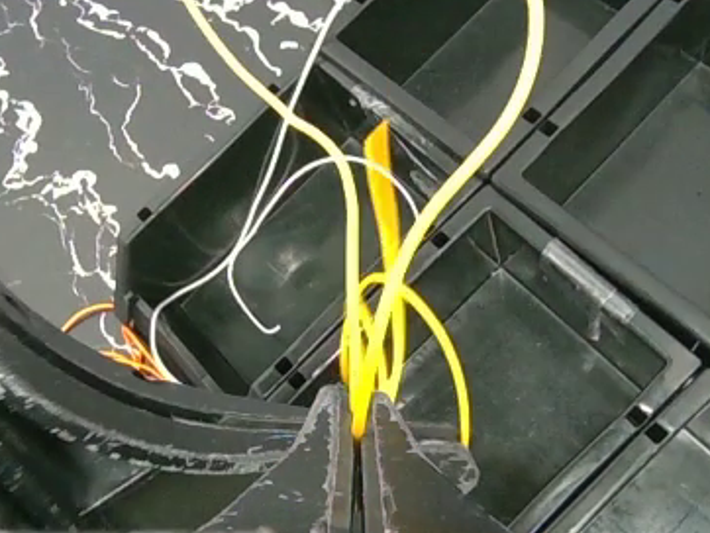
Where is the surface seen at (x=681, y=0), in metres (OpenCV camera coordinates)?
(0.149, -0.121, 0.354)

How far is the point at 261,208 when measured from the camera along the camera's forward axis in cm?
44.7

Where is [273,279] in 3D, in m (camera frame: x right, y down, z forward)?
(-0.047, 0.008, 0.445)

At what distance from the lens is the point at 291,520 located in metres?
0.085

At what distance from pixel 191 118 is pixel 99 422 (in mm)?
397

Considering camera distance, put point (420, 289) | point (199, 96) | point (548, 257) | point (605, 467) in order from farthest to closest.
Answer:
point (199, 96)
point (420, 289)
point (548, 257)
point (605, 467)

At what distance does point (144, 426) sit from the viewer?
139 mm

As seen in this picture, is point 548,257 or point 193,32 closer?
point 548,257

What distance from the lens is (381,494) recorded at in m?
0.092

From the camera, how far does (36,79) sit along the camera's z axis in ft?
1.792

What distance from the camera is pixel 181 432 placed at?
0.486 feet

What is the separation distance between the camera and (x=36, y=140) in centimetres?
52.7

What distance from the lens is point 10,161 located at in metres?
0.528

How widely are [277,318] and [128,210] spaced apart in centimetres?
13.0

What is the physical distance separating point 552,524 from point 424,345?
0.135m

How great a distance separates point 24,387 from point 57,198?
1.373 ft

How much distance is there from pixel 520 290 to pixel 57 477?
31.5 centimetres

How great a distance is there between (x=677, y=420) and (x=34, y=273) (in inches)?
15.31

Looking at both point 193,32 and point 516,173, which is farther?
point 193,32

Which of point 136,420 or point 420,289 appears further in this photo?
point 420,289

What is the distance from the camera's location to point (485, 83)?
0.451 metres

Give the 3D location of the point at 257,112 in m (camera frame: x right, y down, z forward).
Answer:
(-0.049, -0.077, 0.393)

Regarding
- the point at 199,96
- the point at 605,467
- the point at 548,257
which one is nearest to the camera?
the point at 605,467
